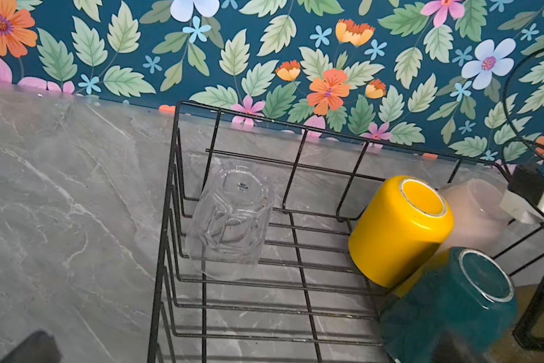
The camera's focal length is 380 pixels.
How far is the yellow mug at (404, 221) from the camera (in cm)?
40.4
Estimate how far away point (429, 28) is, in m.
0.59
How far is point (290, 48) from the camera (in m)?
0.59
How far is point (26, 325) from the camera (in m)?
0.33
